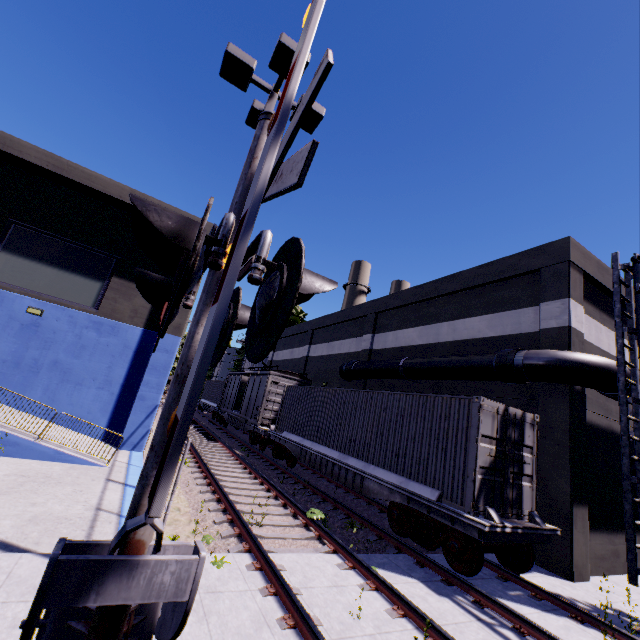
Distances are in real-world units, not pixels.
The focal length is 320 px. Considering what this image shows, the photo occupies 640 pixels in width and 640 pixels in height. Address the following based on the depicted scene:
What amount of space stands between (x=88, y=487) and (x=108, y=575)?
8857 millimetres

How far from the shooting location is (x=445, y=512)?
751 centimetres

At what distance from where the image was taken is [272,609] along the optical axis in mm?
4840

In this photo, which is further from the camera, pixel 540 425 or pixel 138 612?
pixel 540 425

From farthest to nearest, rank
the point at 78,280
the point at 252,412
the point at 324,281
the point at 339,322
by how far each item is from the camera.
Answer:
the point at 339,322 > the point at 252,412 > the point at 78,280 > the point at 324,281

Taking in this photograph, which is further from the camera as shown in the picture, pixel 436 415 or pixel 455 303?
pixel 455 303

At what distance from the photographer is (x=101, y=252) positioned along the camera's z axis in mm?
14211

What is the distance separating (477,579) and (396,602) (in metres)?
3.28

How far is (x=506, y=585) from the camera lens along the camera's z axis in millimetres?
7621

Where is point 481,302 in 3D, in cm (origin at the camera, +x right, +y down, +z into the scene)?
(729, -79, 1444)

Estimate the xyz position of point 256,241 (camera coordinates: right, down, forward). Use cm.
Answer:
(-41, -50, 204)

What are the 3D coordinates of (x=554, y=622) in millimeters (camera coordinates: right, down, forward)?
(4640, 5986, 6332)

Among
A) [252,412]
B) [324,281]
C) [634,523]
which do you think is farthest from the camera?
[252,412]

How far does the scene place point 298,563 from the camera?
6.46 metres

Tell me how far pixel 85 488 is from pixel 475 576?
32.7 feet

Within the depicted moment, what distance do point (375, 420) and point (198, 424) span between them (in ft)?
64.7

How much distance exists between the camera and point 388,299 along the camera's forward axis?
794 inches

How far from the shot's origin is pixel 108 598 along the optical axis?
63.4 inches

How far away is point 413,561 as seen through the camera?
25.7ft

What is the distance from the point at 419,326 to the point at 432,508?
1068cm

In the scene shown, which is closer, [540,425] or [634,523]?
[634,523]

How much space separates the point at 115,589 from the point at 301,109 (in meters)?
2.99

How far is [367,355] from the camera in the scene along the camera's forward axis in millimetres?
20312
